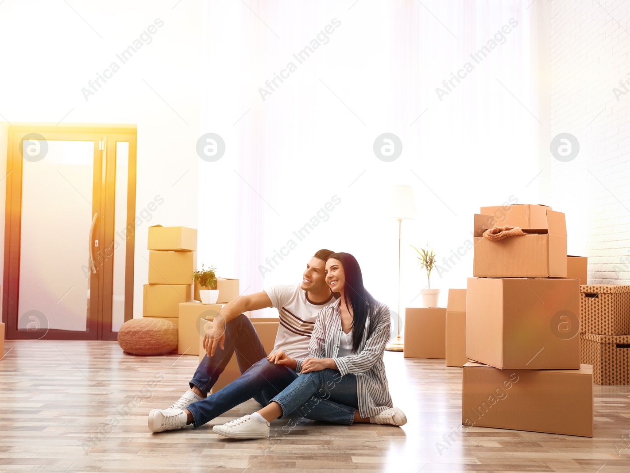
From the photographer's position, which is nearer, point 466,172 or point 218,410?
point 218,410

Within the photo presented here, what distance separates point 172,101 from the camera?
5.19 m

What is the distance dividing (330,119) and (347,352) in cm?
334

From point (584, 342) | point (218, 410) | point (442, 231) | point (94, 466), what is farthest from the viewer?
point (442, 231)

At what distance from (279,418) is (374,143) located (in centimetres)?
339

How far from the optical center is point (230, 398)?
210 centimetres

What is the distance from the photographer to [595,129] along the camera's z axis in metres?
4.29

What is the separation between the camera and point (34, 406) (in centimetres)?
251

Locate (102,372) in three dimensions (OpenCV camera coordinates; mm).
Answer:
(-1447, 921, 3476)

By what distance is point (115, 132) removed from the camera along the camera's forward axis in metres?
5.33

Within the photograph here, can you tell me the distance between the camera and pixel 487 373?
91.9 inches

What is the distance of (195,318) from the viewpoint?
4.40m

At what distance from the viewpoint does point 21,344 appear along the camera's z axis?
189 inches

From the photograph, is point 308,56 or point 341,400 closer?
point 341,400

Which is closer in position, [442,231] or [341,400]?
[341,400]

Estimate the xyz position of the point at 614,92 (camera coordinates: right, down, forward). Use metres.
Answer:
(2.28, -1.10, 4.02)

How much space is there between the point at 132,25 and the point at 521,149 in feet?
13.4

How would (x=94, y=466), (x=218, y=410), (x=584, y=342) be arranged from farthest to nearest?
1. (x=584, y=342)
2. (x=218, y=410)
3. (x=94, y=466)

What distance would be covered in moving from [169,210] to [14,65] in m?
2.16

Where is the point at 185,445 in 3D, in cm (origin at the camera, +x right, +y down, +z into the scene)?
(-50, 80, 196)

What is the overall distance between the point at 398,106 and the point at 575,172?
1.72m

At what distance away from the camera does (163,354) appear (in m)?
4.37

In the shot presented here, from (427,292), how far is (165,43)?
356 centimetres
